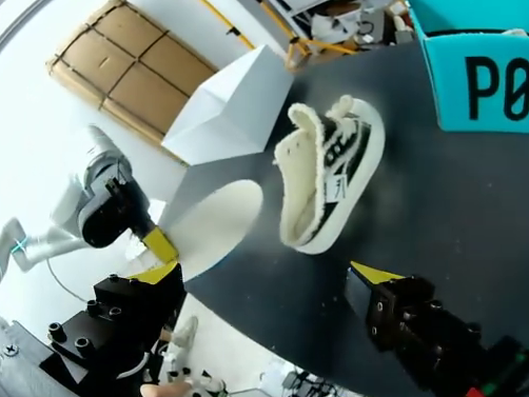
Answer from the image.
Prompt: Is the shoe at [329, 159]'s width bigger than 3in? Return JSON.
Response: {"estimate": true}

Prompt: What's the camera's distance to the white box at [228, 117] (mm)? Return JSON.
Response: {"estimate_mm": 447}

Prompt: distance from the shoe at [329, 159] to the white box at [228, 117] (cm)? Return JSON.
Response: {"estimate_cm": 26.9}

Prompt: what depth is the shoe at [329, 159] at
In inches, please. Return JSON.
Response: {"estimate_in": 10.2}

